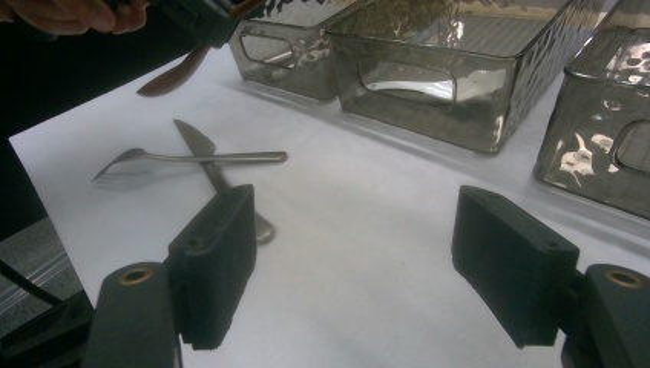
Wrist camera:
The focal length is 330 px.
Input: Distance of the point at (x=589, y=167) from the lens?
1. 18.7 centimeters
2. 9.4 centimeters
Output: 1
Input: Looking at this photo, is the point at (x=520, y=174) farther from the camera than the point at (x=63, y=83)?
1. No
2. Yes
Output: 1
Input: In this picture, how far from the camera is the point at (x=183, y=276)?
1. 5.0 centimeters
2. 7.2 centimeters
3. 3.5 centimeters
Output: 2
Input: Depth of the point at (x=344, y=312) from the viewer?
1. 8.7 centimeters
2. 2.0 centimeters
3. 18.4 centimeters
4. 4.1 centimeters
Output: 3
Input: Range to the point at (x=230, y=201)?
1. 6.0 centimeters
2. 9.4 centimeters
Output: 2
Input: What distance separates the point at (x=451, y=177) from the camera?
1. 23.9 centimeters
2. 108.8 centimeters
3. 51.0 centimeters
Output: 1
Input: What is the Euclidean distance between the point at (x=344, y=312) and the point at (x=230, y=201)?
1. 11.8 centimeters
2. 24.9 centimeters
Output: 1
